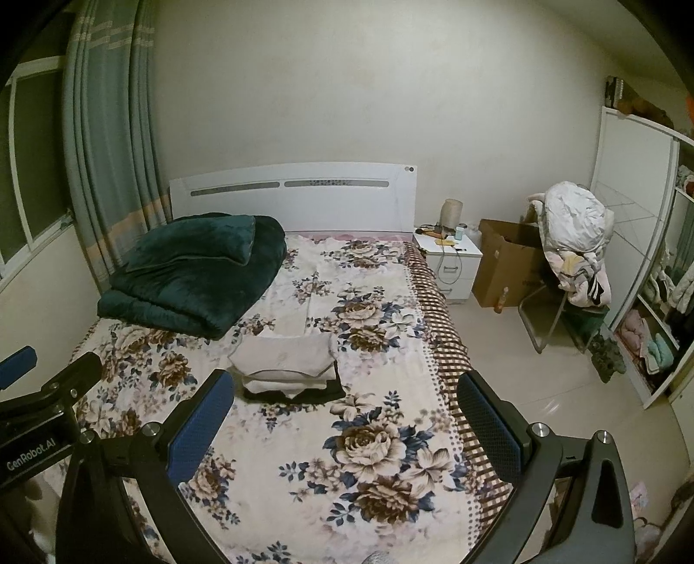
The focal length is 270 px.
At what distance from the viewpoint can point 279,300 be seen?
3.961 feet

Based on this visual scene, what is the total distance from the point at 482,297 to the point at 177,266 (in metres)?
2.069

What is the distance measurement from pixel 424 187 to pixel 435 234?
1.160ft

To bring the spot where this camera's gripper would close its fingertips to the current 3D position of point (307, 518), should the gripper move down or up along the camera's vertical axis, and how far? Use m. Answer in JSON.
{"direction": "down", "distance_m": 0.524}

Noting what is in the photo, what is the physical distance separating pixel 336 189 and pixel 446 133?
879 mm

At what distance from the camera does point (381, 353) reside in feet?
3.121

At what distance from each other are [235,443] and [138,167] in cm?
185.3

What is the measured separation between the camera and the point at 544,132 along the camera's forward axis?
54.64 inches

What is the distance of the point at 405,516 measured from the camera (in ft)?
1.607

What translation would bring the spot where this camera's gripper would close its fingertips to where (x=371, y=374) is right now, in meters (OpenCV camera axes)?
(0.091, 0.235, 0.749)

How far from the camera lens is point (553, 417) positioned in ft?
3.666

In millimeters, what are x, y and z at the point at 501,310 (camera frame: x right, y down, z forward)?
(1256, 127, 1880)

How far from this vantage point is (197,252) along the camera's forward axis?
1144mm

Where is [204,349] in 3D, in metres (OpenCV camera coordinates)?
(-0.550, 0.217, 0.932)

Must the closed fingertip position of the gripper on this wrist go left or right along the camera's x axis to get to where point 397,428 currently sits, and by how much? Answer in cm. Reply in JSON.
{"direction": "right", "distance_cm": 15.6}

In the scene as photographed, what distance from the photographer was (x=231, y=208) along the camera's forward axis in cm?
178.3

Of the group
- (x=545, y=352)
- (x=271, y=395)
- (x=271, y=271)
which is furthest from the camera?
(x=545, y=352)

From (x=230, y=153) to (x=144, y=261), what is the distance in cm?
99.7

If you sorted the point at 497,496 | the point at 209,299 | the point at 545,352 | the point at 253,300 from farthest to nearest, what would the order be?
the point at 545,352
the point at 253,300
the point at 209,299
the point at 497,496

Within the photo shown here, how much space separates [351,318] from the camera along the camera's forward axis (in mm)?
1107

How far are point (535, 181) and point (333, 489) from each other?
95.68 inches

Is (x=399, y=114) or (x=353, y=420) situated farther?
(x=399, y=114)

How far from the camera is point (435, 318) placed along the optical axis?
3.647ft

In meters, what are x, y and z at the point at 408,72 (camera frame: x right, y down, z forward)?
(0.419, -1.444, 1.252)

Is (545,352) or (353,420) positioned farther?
(545,352)

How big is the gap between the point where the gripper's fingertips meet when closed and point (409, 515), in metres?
0.656

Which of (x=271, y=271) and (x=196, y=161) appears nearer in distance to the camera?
(x=271, y=271)
